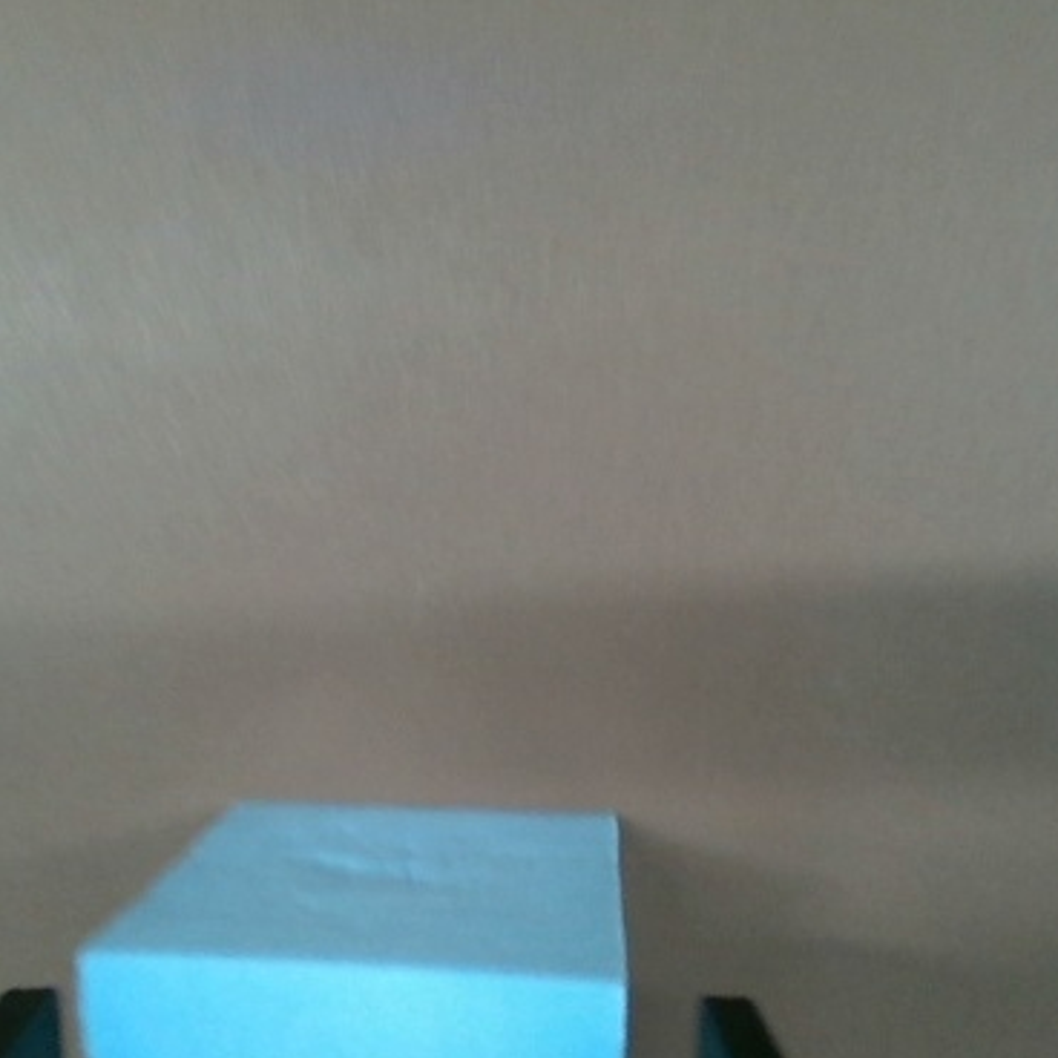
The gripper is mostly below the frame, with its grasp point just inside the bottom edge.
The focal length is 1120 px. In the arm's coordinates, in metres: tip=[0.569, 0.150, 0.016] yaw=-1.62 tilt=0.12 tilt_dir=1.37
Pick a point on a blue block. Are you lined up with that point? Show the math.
Blue block: pixel (352, 1019)
Where the gripper would land: (391, 1024)
Offset right in the picture ≈ 0.003 m
Offset up in the picture ≈ 0.020 m
Picture right, in the arm's axes = (cos(yaw), sin(yaw)) = (cos(-1.62), sin(-1.62)) = (-0.049, -0.999)
Picture up, in the arm's axes = (-sin(yaw), cos(yaw)) = (0.999, -0.049)
Move = offset right * picture right + offset up * picture up = 0.003 * (-0.049, -0.999) + 0.020 * (0.999, -0.049) = (0.020, -0.004) m
Target = tip + move = (0.569, 0.150) + (0.020, -0.004) = (0.589, 0.146) m
Length of the move = sqrt(0.020^2 + (-0.004)^2) = 0.02040 m
Lined up (within 0.02 m)? 0.02040 >= 0.02, so no
